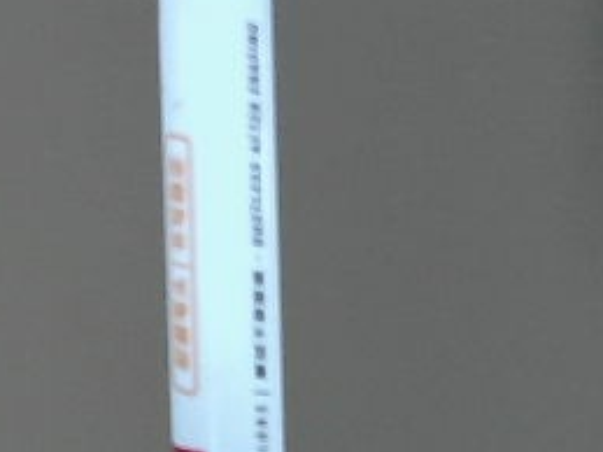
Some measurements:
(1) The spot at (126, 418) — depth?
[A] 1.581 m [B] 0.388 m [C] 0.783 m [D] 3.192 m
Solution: [B] 0.388 m
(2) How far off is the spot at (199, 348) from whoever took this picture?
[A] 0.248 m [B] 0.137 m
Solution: [B] 0.137 m
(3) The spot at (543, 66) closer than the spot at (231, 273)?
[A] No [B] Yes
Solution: [A] No
